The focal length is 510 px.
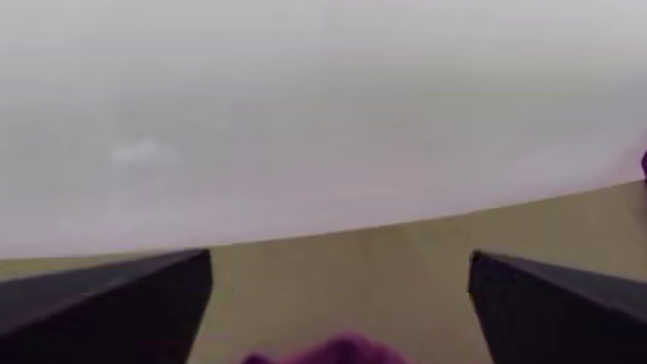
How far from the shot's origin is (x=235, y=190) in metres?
0.369

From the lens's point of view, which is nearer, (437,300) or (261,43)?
(261,43)

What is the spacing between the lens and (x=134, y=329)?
80 mm

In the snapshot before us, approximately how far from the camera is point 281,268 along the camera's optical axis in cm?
34.0

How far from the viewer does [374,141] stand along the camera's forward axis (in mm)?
385

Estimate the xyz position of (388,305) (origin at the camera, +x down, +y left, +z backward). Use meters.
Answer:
(0.084, -0.043, -0.340)

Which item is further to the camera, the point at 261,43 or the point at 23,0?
the point at 261,43

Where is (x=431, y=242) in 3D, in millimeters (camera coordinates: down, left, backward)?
(47, -81, -383)

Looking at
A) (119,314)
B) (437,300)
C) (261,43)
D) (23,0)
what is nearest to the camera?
(119,314)

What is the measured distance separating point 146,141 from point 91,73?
60 millimetres

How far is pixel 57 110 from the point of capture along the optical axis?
0.283m

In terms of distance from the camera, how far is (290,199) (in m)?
0.387

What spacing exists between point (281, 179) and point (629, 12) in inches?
13.11

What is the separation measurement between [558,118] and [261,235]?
11.40 inches

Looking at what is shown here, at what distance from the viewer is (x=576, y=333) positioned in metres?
0.066

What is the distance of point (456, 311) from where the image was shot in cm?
34.9

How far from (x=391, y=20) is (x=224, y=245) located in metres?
0.184

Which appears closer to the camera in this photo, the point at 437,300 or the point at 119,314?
the point at 119,314

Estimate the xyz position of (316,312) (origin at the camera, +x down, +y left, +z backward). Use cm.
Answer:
(8.5, 0.5, -32.5)

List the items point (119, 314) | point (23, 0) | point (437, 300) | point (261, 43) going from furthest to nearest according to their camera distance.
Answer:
point (437, 300), point (261, 43), point (23, 0), point (119, 314)

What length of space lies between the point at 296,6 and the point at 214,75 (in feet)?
0.212

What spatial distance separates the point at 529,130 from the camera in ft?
1.435

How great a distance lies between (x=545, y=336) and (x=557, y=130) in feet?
1.394
